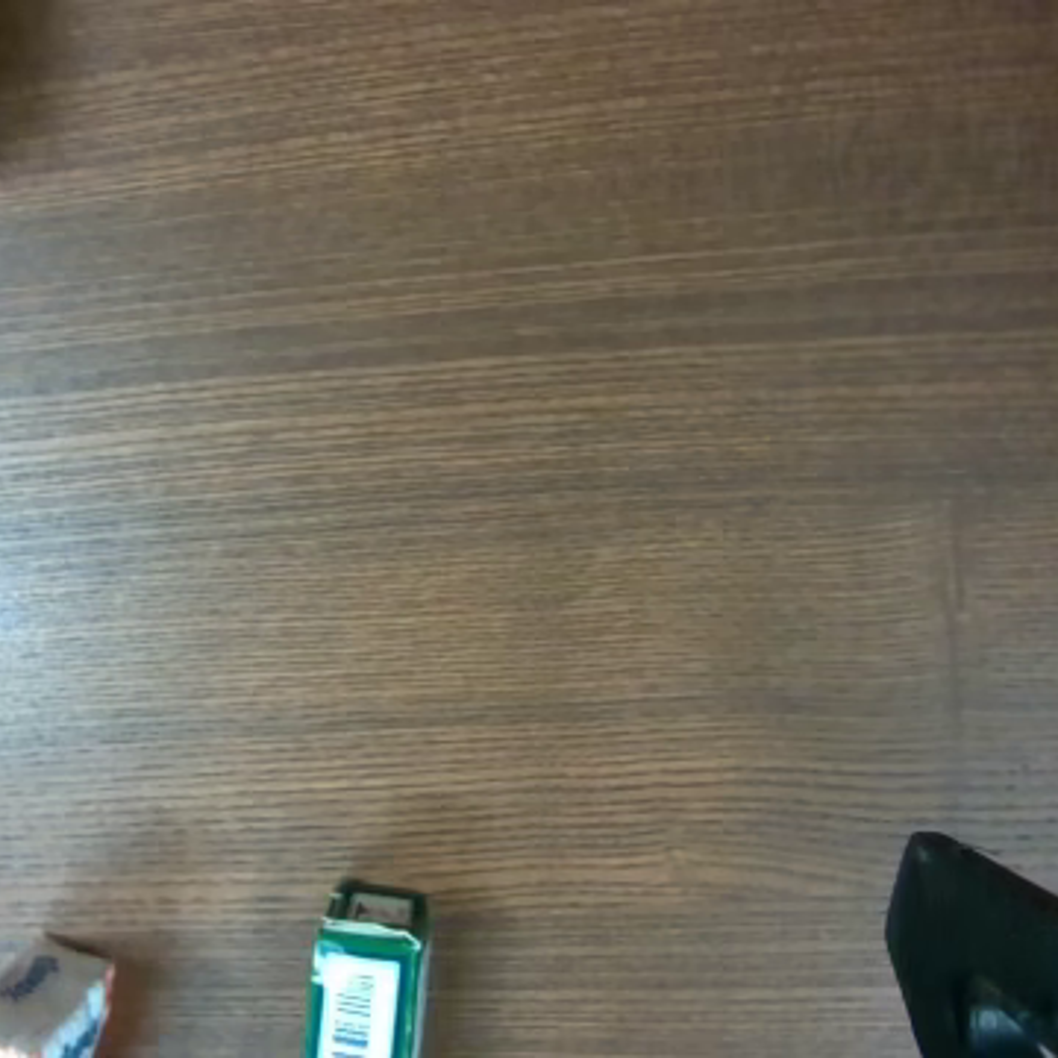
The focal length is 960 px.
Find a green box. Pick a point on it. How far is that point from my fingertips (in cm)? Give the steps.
Where the fingertips would meet: pixel (429, 877), depth ~ 9.5 cm
Green box: pixel (371, 938), depth ~ 22.9 cm
Ahead = object depth - fingertip depth = 22.9 - 9.5 = 13.4 cm
Right of the fingertips ~ -1.4 cm
Down from the fingertips ~ 6.4 cm
Total distance = sqrt(ahead**2 + right**2 + down**2) = sqrt(13.4**2 + (-1.4)**2 + 6.4**2) = 14.9 cm
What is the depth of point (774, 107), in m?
0.257
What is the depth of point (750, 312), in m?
0.256
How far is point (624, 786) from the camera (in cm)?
25.5
